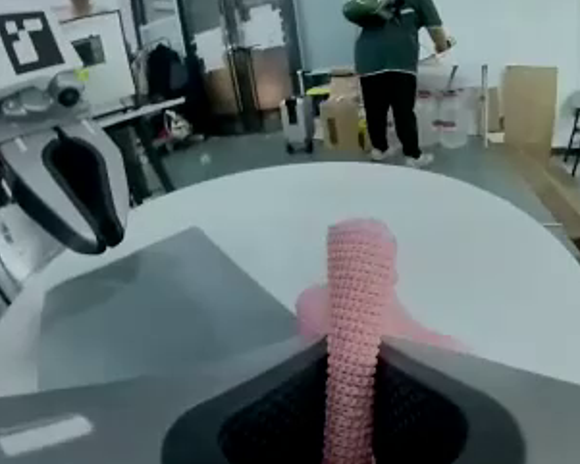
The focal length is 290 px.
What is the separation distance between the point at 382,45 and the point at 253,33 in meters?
2.476

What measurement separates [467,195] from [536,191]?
2.021m

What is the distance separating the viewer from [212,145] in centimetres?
404.0

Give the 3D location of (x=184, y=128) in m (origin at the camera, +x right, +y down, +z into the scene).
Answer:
(-1.618, -1.499, 4.161)

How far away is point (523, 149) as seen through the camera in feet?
8.520

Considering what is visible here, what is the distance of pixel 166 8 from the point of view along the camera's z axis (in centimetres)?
365.6

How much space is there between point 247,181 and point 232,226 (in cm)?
12.4

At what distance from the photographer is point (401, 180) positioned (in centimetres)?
35.3

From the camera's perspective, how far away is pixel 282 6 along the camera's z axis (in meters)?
3.080

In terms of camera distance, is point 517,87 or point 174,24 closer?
point 517,87

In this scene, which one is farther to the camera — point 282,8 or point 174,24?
point 174,24

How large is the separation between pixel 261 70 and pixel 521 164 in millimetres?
3416

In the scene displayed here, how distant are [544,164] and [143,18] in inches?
236.03

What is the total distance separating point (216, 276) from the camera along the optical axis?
22.4cm

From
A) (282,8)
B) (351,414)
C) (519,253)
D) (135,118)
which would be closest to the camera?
(351,414)

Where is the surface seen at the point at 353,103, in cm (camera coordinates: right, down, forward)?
(56.8, -120.2, 249.6)

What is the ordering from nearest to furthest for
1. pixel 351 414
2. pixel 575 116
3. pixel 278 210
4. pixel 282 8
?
pixel 351 414
pixel 278 210
pixel 575 116
pixel 282 8

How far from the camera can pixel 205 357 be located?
0.534 ft

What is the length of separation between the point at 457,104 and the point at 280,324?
2.851 meters

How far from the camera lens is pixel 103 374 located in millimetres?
162

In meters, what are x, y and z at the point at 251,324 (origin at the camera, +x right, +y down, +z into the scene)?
(-0.024, 0.056, 0.178)

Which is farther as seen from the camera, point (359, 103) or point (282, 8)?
point (282, 8)

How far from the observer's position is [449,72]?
230.6cm
